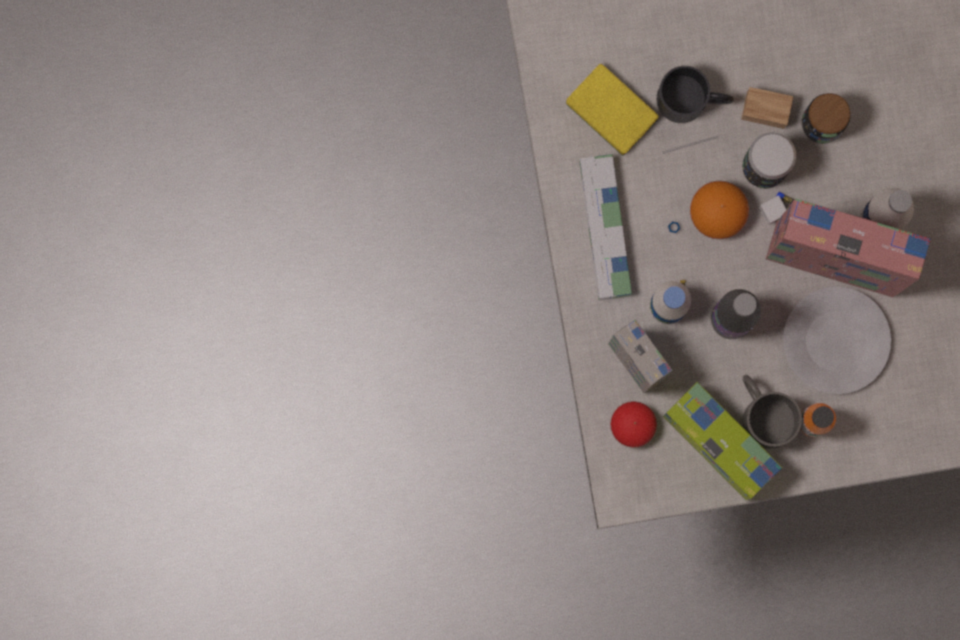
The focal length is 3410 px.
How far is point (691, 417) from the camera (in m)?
4.756
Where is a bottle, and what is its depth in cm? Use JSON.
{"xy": [817, 420], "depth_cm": 471.9}
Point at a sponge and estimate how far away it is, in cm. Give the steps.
Location: (611, 109)
Opposite edges: (582, 82), (641, 136)
Span in pixels = √((641 − 582)² + (136 − 82)²) = 80 px
Actual span ≈ 11.4 cm
Depth = focal length × actual span / span in pixels = 3410 × 11.4 / 80 = 485.9 cm
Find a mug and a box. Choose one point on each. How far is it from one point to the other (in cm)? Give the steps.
Mug: pixel (770, 417), depth ≈ 484.7 cm
Box: pixel (722, 441), depth ≈ 475.4 cm
Offset in the image plane ≈ 8.1 cm
Depth offset = 484.7 − 475.4 = 9.3 cm
Total distance = √(offset in the image plane² + depth offset²) = √(8.1² + 9.3²) = 12.3 cm
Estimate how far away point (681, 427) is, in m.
4.755
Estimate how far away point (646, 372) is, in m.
4.678
